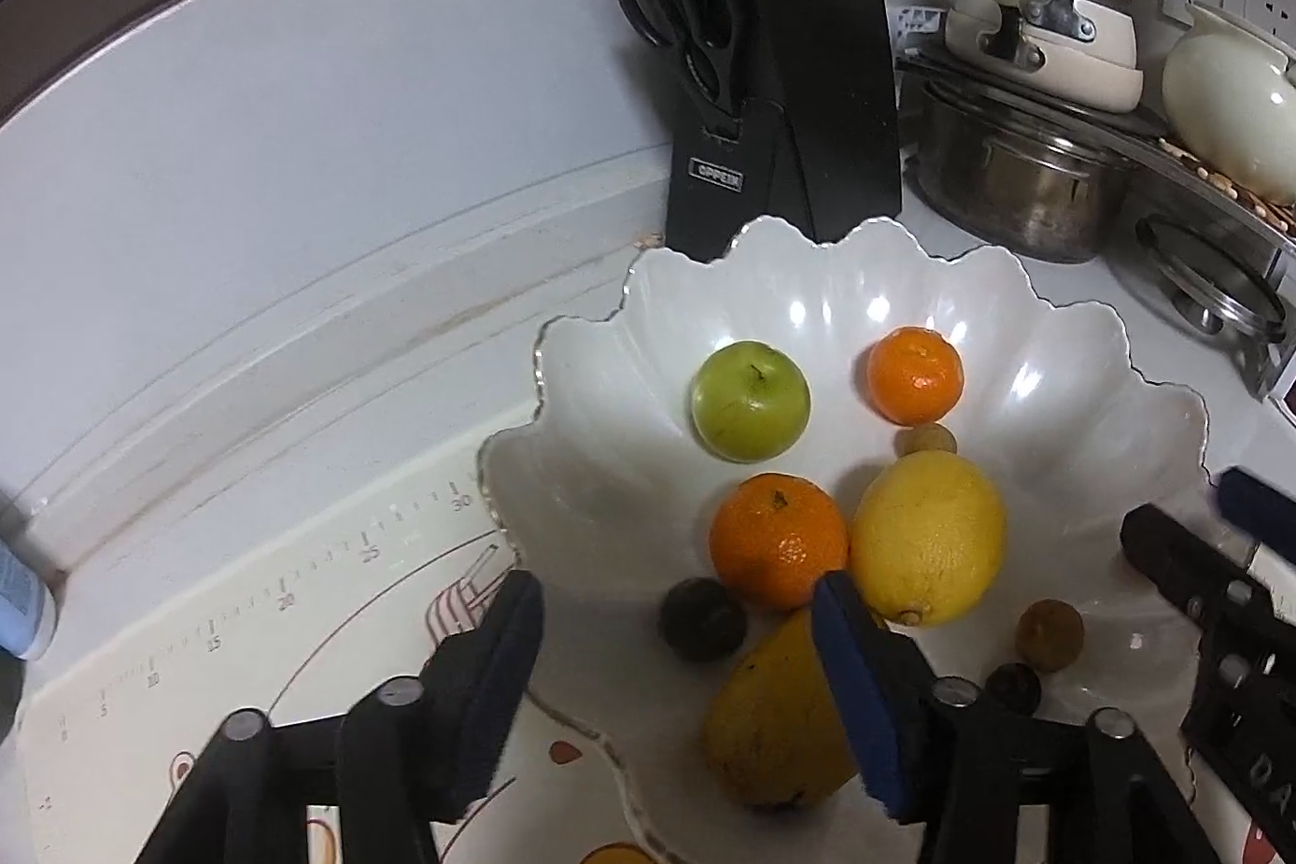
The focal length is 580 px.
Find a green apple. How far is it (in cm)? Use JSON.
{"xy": [750, 402], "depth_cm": 21.6}
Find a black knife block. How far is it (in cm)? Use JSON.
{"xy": [782, 81], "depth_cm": 24.7}
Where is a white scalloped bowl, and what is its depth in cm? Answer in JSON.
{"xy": [1105, 399], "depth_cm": 21.5}
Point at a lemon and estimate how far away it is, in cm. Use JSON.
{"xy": [929, 534], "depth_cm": 16.0}
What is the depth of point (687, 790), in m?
0.123
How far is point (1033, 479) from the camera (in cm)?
22.8
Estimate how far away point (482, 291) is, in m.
0.339
